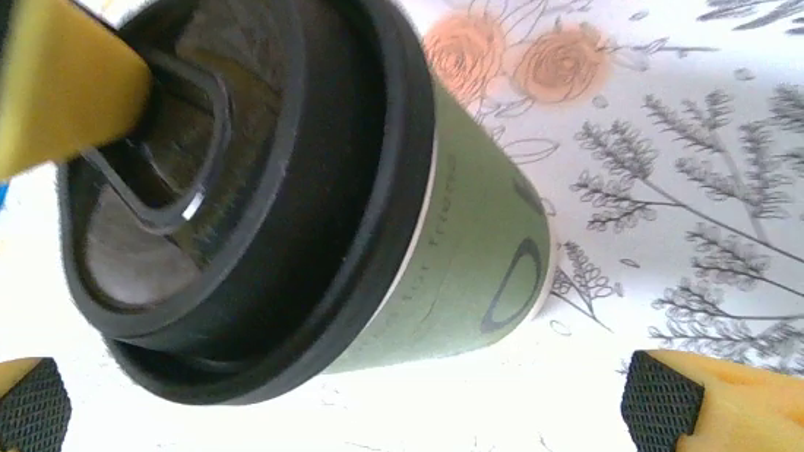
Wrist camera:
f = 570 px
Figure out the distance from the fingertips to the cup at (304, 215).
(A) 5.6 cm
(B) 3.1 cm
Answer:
B
